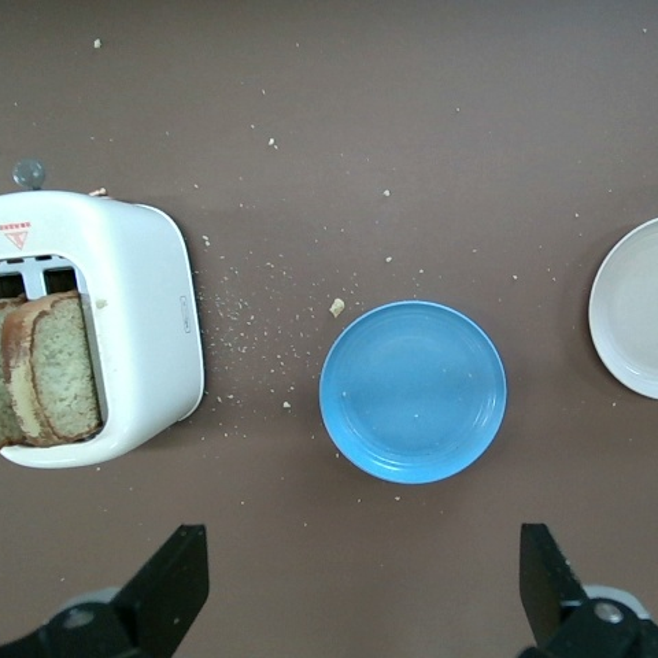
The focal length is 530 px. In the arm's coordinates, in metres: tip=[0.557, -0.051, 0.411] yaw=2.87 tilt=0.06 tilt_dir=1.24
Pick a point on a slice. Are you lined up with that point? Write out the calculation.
Slice: at (45, 352)
Where the gripper would land: (391, 336)
Offset right in the image ≈ -0.242 m
Offset up in the image ≈ 0.022 m (measured in the arm's xy plane; from this camera angle, the point appears below the landing spot)
Image right, in the arm's axes = (cos(yaw), sin(yaw)) = (cos(2.87), sin(2.87)) = (-0.963, 0.268)
Image up, in the arm's axes = (-sin(yaw), cos(yaw)) = (-0.268, -0.963)
Move = offset right * image right + offset up * image up = -0.242 * (-0.963, 0.268) + 0.022 * (-0.268, -0.963) = (0.227, -0.086) m
New position = tip + move = (0.557, -0.051) + (0.227, -0.086) = (0.784, -0.137) m
Length of the move = sqrt(0.227^2 + (-0.086)^2) = 0.243 m
Lined up (within 0.02 m)? 0.243 >= 0.02, so no
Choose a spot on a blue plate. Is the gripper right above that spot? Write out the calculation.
Blue plate: at (411, 390)
Where the gripper would land: (391, 336)
Offset right in the image ≈ 0.021 m
Offset up in the image ≈ -0.060 m
Image right, in the arm's axes = (cos(yaw), sin(yaw)) = (cos(2.87), sin(2.87)) = (-0.963, 0.268)
Image up, in the arm's axes = (-sin(yaw), cos(yaw)) = (-0.268, -0.963)
Move = offset right * image right + offset up * image up = 0.021 * (-0.963, 0.268) + (-0.060) * (-0.268, -0.963) = (-0.004, 0.063) m
New position = tip + move = (0.557, -0.051) + (-0.004, 0.063) = (0.553, 0.012) m
Length of the move = sqrt((-0.004)^2 + 0.063^2) = 0.063 m
Lined up (within 0.02 m)? 0.063 >= 0.02, so no
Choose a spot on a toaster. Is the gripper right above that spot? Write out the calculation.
Toaster: at (40, 243)
Where the gripper would land: (391, 336)
Offset right in the image ≈ -0.265 m
Offset up in the image ≈ 0.099 m
Image right, in the arm's axes = (cos(yaw), sin(yaw)) = (cos(2.87), sin(2.87)) = (-0.963, 0.268)
Image up, in the arm's axes = (-sin(yaw), cos(yaw)) = (-0.268, -0.963)
Move = offset right * image right + offset up * image up = -0.265 * (-0.963, 0.268) + 0.099 * (-0.268, -0.963) = (0.229, -0.166) m
New position = tip + move = (0.557, -0.051) + (0.229, -0.166) = (0.786, -0.217) m
Length of the move = sqrt(0.229^2 + (-0.166)^2) = 0.283 m
Lined up (within 0.02 m)? 0.283 >= 0.02, so no
